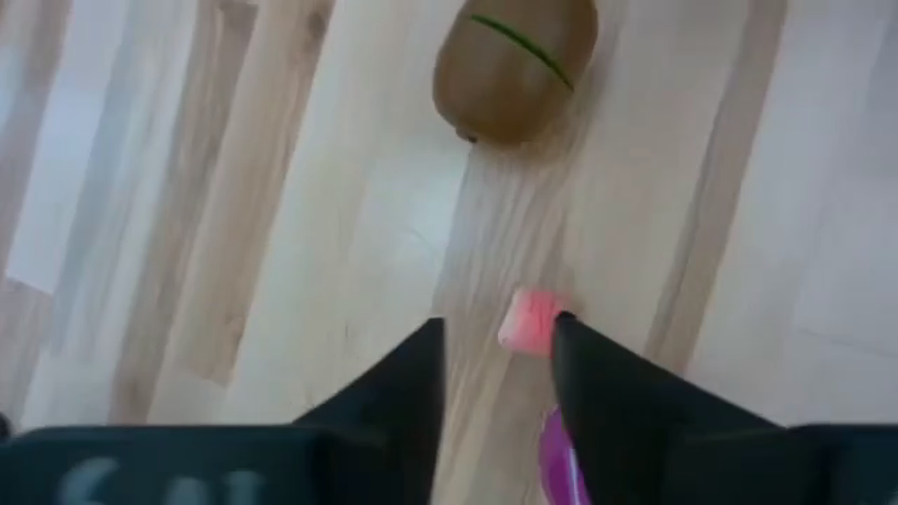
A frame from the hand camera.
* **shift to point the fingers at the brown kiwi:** Right by 0.9cm and up by 6.5cm
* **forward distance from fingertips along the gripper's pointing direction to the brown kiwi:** 6.2cm
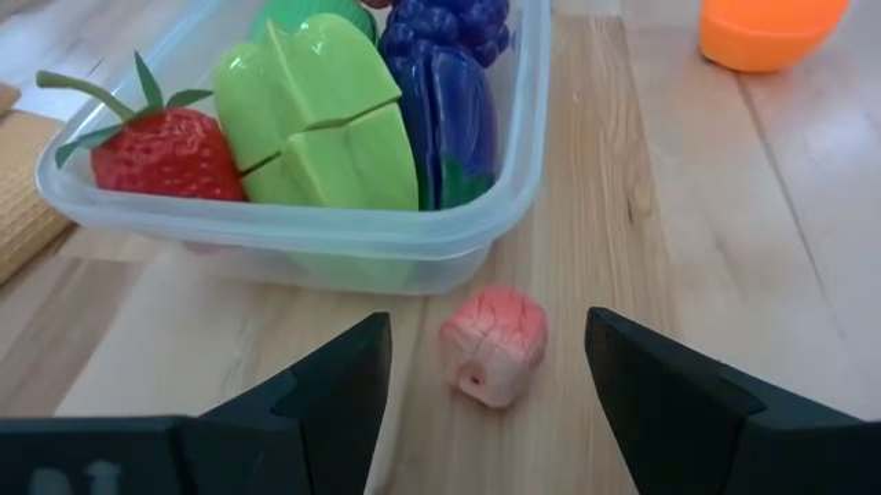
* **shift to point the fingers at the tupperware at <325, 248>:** Left by 3.6cm and up by 2.3cm
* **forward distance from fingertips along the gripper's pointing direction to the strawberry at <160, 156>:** 0.9cm
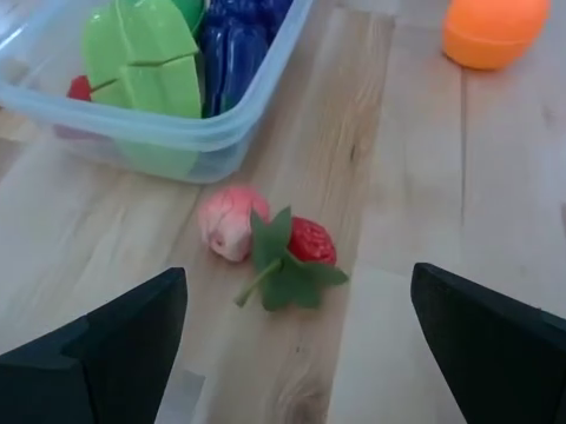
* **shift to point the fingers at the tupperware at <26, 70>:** Left by 11.4cm and up by 5.9cm
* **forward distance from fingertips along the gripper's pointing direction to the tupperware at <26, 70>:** 8.1cm
